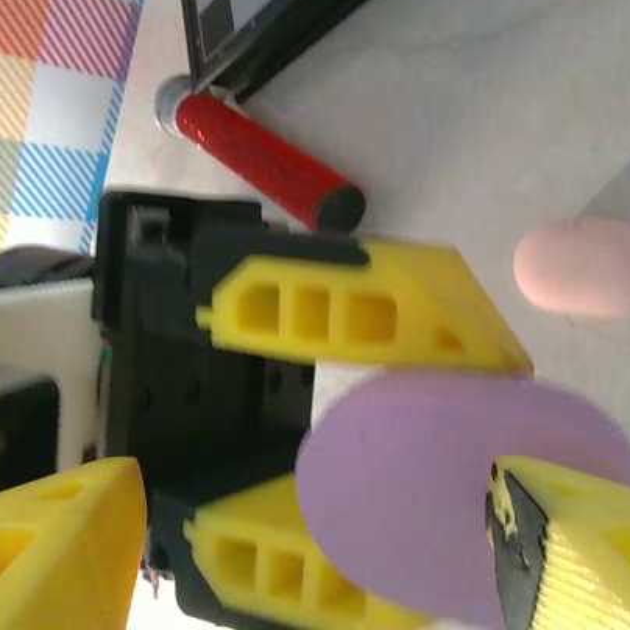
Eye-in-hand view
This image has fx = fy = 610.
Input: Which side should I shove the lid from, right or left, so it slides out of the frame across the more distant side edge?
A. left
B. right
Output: B
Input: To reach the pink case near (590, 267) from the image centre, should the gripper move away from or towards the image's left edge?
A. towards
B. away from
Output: B
